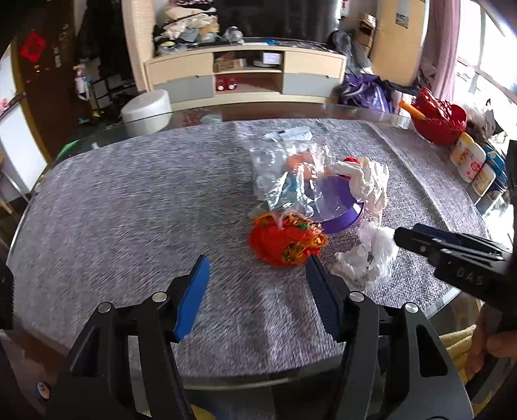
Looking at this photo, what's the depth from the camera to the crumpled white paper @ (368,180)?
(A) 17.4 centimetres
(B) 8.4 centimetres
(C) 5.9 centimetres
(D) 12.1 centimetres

(A)

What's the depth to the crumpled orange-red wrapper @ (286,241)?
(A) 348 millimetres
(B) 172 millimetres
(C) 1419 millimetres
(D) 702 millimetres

(B)

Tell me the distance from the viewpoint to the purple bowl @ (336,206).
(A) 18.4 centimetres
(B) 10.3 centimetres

(A)

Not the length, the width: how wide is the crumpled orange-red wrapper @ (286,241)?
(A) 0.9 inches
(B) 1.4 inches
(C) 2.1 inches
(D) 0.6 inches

(C)

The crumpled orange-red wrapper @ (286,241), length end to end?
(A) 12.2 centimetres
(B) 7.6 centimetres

(B)

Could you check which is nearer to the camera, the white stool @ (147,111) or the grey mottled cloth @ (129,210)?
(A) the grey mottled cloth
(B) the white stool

(A)

